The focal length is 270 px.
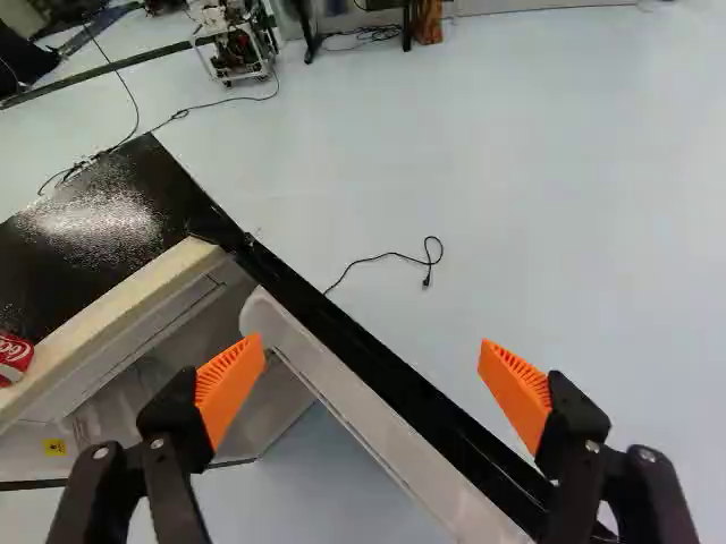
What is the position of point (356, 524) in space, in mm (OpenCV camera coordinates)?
(-54, 703, 788)

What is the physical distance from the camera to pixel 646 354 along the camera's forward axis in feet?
3.145

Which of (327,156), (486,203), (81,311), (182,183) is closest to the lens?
(81,311)

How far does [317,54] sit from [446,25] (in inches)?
50.06

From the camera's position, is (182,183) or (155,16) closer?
(182,183)

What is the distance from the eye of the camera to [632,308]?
3.412 feet

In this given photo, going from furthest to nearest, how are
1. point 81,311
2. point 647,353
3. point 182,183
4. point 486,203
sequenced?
point 486,203, point 647,353, point 182,183, point 81,311

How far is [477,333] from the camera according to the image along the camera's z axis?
1.076m

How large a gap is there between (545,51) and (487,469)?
9.773 feet

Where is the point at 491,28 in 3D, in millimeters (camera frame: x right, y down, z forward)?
(1045, -2301, 2372)

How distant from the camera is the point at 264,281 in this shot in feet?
1.058

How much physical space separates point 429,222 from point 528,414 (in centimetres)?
130.8

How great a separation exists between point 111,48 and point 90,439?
5400 millimetres

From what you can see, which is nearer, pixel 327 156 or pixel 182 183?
pixel 182 183

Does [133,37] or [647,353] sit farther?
[133,37]

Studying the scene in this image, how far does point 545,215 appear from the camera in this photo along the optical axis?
129.5 centimetres

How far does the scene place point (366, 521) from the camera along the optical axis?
79.6cm

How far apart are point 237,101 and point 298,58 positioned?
796 mm

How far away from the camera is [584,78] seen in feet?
5.982

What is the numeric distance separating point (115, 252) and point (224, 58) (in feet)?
9.255

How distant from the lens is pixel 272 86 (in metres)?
2.287

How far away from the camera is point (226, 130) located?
2.018 m

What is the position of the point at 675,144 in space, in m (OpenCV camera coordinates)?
(1.653, -0.776, 1.428)
